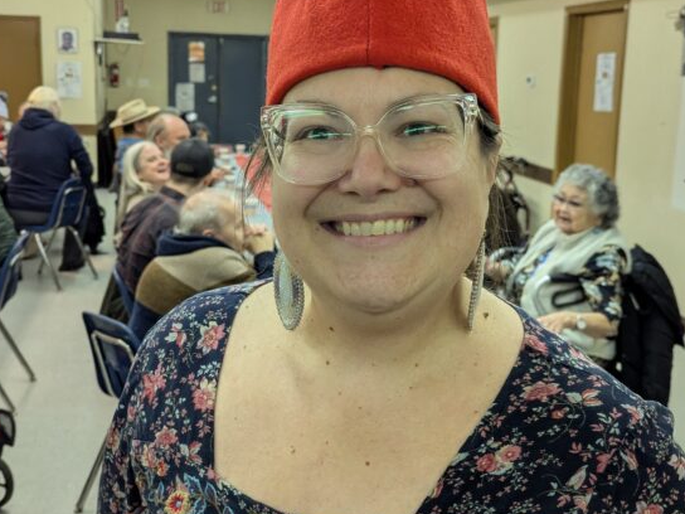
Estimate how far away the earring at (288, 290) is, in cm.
65.5
